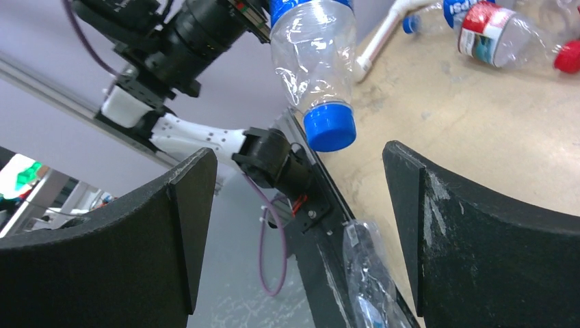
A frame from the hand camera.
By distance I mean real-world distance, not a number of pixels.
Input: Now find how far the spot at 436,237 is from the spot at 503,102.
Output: Approximately 42.0 centimeters.
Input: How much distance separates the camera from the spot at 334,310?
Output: I'd say 40.0 centimeters.
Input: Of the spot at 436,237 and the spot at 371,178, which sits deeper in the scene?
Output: The spot at 371,178, by depth.
